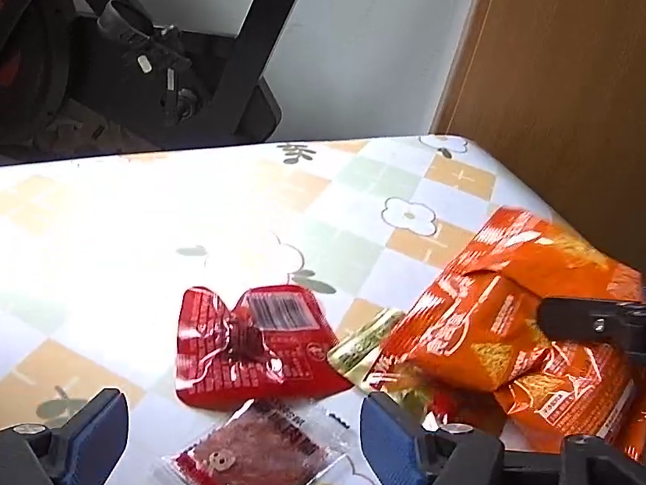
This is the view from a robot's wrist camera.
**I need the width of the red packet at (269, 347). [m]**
Approx. 0.076 m

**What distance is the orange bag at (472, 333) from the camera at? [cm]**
Approx. 24.8 cm

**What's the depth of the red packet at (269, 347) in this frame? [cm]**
Approx. 26.7 cm

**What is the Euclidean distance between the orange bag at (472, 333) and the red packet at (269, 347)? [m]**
Approx. 0.093 m

